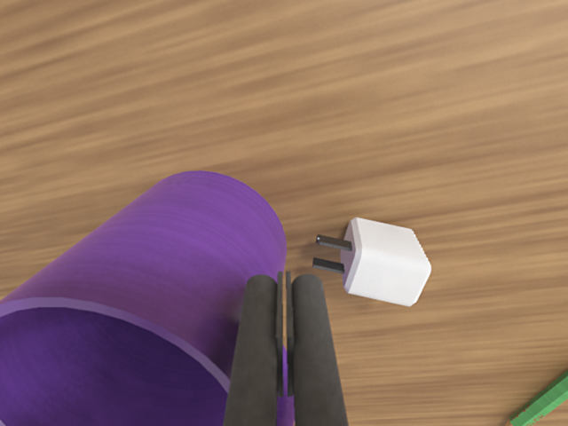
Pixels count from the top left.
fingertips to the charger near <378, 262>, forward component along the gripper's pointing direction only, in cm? 3.3
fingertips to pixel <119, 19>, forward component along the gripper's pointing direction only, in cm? 8.1
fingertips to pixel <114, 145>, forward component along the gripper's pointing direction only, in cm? 8.3
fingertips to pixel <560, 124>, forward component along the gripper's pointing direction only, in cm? 6.0
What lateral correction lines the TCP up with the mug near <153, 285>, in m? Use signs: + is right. -0.035
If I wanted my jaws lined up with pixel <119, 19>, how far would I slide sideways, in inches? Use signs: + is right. -2.7
